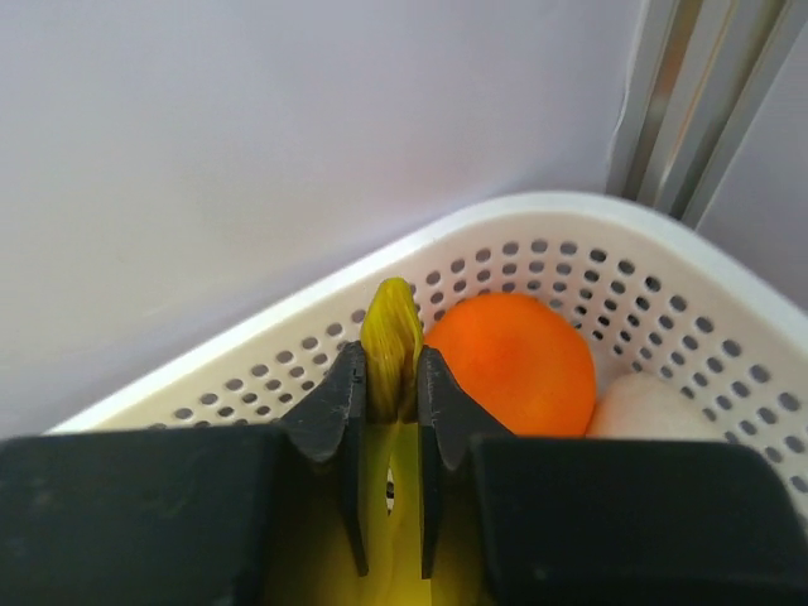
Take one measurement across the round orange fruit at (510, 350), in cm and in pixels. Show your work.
Physical size ≈ 7.0 cm
Edge pixels: (462, 302), (586, 426)
Size in pixels = sqrt((586 - 462)^2 + (426 - 302)^2) = 175 px
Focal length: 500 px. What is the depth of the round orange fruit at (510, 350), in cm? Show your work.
Depth = focal length * physical size / size in pixels = 500 * 7.0 / 175 = 20.0 cm
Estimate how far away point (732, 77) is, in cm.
15.1
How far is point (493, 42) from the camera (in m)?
0.149
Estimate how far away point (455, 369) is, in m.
0.196
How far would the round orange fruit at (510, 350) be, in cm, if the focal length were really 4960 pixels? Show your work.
Depth = focal length * physical size / size in pixels = 4960 * 7.0 / 175 = 198.4 cm
